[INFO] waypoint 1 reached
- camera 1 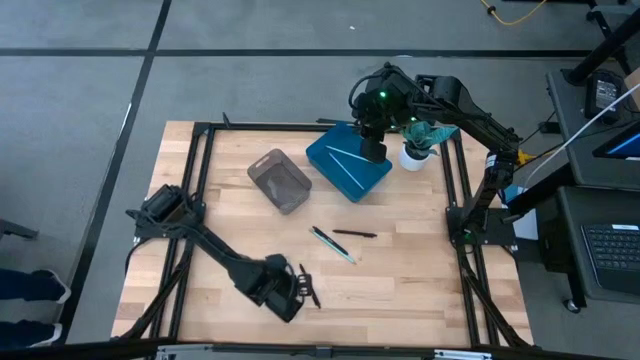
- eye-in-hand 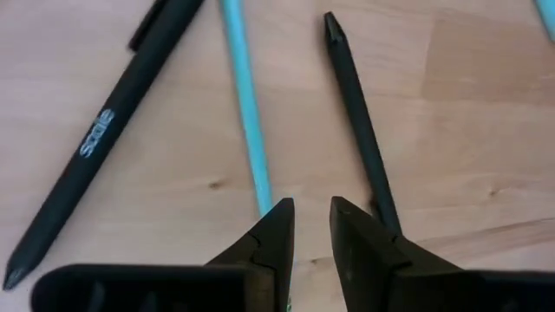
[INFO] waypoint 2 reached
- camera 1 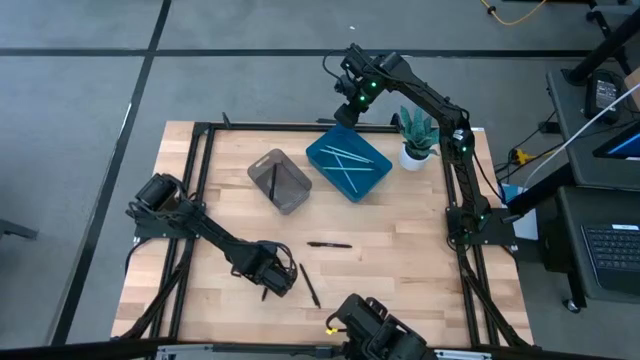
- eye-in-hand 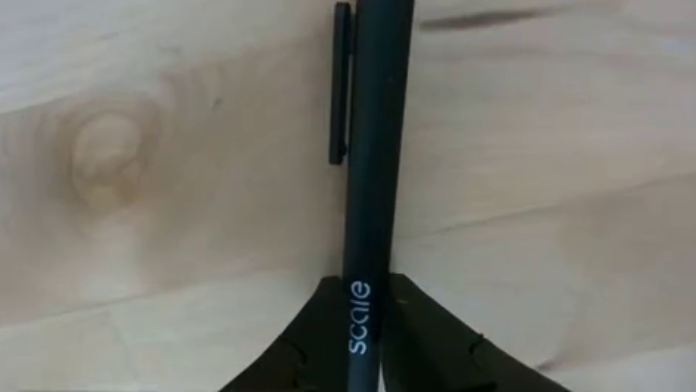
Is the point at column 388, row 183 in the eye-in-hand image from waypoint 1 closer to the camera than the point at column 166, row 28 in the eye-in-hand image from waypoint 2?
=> no
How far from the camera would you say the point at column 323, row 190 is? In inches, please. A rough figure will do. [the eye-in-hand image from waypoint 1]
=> 6 inches
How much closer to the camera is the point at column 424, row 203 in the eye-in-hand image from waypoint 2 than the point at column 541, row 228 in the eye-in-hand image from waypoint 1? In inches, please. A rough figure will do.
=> 5 inches
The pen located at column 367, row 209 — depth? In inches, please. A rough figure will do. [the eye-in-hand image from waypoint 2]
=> 4 inches
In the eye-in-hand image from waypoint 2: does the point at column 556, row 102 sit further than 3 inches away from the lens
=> yes
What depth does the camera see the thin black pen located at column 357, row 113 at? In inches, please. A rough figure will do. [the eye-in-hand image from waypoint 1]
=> 6 inches
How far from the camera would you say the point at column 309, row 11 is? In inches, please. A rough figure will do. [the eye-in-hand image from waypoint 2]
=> 4 inches
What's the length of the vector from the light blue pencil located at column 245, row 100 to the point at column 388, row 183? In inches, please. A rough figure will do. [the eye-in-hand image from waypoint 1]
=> 4 inches
